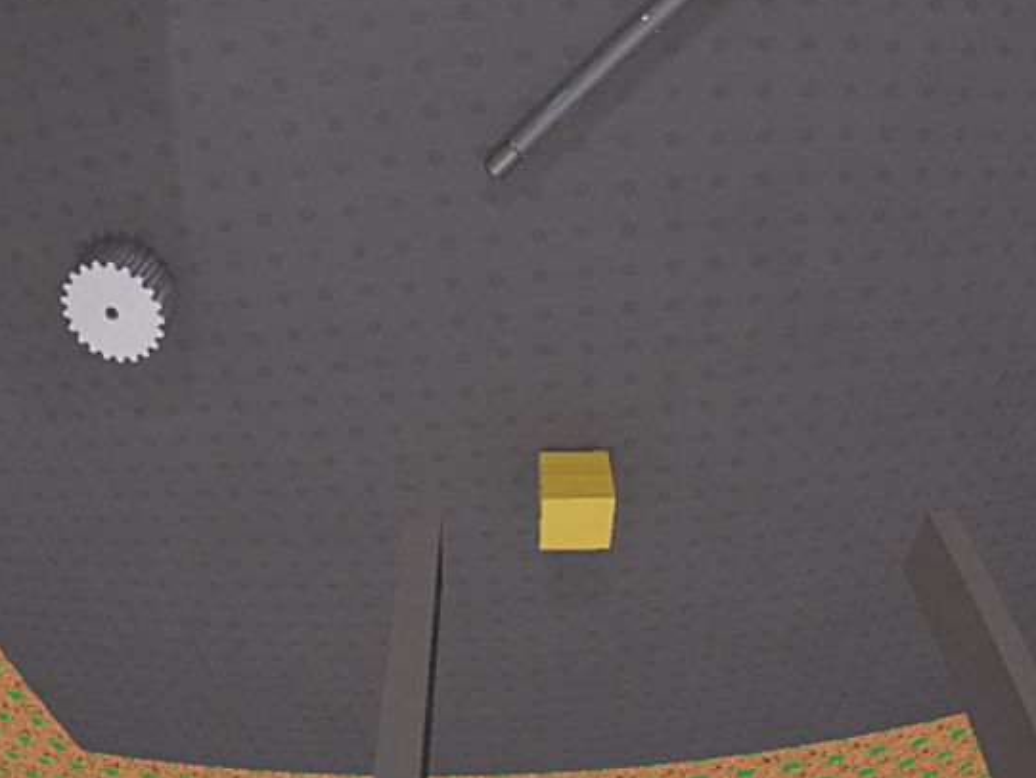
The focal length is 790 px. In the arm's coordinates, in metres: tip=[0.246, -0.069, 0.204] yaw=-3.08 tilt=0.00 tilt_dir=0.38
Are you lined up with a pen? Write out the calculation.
Pen: pixel (617, 52)
Where the gripper would land: (576, 127)
Gap right in the image: about 0.012 m
Gap up in the image: about 0.031 m
Image right, in the arm's axes = (cos(yaw), sin(yaw)) = (cos(-3.08), sin(-3.08)) = (-0.998, -0.062)
Image up, in the arm's axes = (-sin(yaw), cos(yaw)) = (0.062, -0.998)
Move = gap right * image right + gap up * image up = 0.012 * (-0.998, -0.062) + 0.031 * (0.062, -0.998) = (-0.010, -0.032) m
Target = tip + move = (0.246, -0.069) + (-0.010, -0.032) = (0.236, -0.101) m
Distance to move = sqrt((-0.010)^2 + (-0.032)^2) = 0.034 m
Lined up (within 0.02 m)? 0.034 >= 0.02, so no
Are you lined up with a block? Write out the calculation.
Block: pixel (575, 501)
Where the gripper would land: (576, 127)
Gap right in the image: about 0.008 m
Gap up in the image: about -0.158 m
Image right, in the arm's axes = (cos(yaw), sin(yaw)) = (cos(-3.08), sin(-3.08)) = (-0.998, -0.062)
Image up, in the arm's axes = (-sin(yaw), cos(yaw)) = (0.062, -0.998)
Move = gap right * image right + gap up * image up = 0.008 * (-0.998, -0.062) + (-0.158) * (0.062, -0.998) = (-0.018, 0.157) m
Target = tip + move = (0.246, -0.069) + (-0.018, 0.157) = (0.228, 0.088) m
Distance to move = sqrt((-0.018)^2 + 0.157^2) = 0.158 m
Lined up (within 0.02 m)? 0.158 >= 0.02, so no
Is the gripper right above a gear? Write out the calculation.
Gear: pixel (121, 301)
Where the gripper would land: (576, 127)
Gap right in the image: about -0.185 m
Gap up in the image: about -0.066 m
Image right, in the arm's axes = (cos(yaw), sin(yaw)) = (cos(-3.08), sin(-3.08)) = (-0.998, -0.062)
Image up, in the arm's axes = (-sin(yaw), cos(yaw)) = (0.062, -0.998)
Move = gap right * image right + gap up * image up = -0.185 * (-0.998, -0.062) + (-0.066) * (0.062, -0.998) = (0.181, 0.077) m
Target = tip + move = (0.246, -0.069) + (0.181, 0.077) = (0.427, 0.008) m
Distance to move = sqrt(0.181^2 + 0.077^2) = 0.197 m
Lined up (within 0.02 m)? 0.197 >= 0.02, so no
